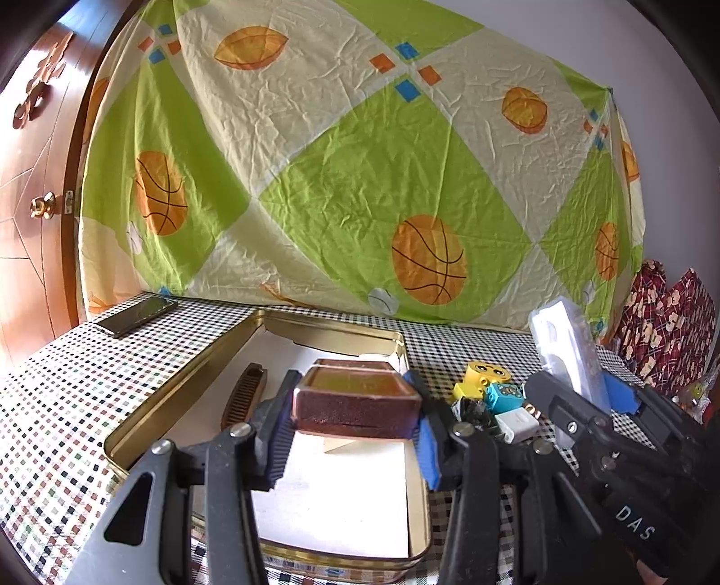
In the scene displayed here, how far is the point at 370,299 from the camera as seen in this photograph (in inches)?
19.98

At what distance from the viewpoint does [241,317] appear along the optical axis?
0.441 m

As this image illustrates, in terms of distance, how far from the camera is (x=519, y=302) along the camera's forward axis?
514 millimetres

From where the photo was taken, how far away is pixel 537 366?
1.341ft

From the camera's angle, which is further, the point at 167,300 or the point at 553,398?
the point at 167,300

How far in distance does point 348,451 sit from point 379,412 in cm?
14.8

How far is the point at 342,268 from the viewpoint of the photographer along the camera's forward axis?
477mm

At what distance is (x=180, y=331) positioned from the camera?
0.354m

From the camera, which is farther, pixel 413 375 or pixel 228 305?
pixel 228 305

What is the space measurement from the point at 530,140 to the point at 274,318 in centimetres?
59.9

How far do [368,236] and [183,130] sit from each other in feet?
1.326

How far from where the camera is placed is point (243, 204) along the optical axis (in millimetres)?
430

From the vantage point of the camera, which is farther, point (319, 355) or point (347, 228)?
point (347, 228)

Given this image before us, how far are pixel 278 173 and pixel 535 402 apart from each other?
0.450 m

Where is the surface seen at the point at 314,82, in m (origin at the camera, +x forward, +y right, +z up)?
(0.348, -0.064, 0.381)

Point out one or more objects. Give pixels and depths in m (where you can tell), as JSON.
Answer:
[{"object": "yellow face block", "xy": [484, 376], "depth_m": 0.308}, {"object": "white charger", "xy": [518, 423], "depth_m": 0.218}, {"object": "black phone", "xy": [137, 315], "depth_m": 0.354}, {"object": "basketball-print sheet", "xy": [360, 180], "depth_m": 0.416}, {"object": "brown comb", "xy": [245, 396], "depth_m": 0.227}, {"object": "wooden door", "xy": [32, 180]}]

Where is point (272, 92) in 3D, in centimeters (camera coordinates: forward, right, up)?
(34.6, -13.5, 36.3)

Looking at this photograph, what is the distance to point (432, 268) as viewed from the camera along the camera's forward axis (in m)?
0.473
